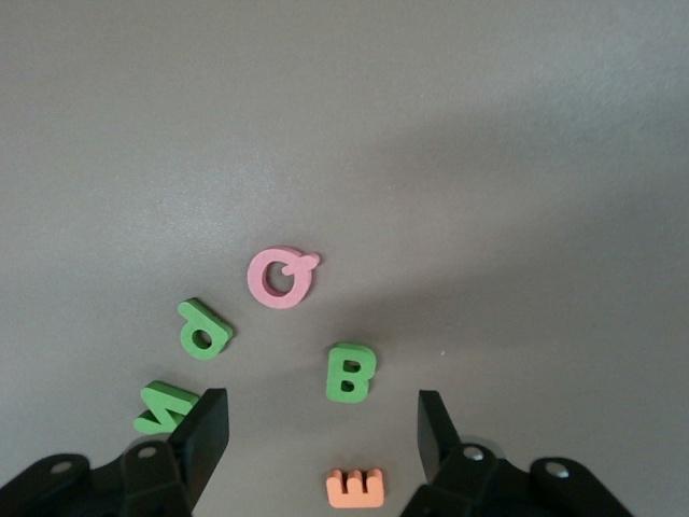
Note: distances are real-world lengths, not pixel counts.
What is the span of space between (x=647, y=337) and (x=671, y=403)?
0.040 m

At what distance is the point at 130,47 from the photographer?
207mm

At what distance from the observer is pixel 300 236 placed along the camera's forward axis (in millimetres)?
218

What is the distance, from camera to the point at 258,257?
0.706 feet

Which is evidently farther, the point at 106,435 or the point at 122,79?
the point at 106,435

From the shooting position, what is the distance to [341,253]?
0.716ft

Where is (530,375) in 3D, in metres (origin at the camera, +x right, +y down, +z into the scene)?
(0.098, 0.060, 0.223)

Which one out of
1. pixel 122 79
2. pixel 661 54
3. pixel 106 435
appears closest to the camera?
pixel 661 54

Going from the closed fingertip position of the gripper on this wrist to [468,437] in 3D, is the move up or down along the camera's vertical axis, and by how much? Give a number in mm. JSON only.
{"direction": "down", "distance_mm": 35}

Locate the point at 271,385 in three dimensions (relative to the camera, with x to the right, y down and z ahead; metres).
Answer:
(-0.043, 0.069, 0.237)

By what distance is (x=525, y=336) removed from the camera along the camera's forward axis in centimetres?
21.9

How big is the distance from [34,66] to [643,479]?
0.392 meters

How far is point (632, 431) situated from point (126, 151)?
30.9 centimetres

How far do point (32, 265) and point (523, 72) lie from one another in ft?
0.917

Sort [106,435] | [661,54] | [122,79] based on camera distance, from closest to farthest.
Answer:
[661,54], [122,79], [106,435]

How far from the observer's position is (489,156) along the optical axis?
7.98 inches

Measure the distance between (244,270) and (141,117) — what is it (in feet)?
0.310

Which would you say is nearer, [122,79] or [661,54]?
[661,54]

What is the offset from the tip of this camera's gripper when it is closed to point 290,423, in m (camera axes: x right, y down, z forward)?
(-0.023, 0.031, 0.076)

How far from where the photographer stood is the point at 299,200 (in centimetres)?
21.5

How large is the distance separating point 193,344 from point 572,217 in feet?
0.682

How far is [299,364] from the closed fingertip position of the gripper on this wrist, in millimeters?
71

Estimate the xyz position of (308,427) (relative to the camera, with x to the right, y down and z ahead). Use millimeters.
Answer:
(-23, 95, 240)

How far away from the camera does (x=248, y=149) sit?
8.34 inches

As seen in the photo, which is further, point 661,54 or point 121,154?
point 121,154

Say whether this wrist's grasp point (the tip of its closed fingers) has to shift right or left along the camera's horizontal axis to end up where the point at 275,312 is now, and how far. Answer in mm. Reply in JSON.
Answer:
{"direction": "left", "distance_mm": 29}

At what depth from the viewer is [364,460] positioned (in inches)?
9.50
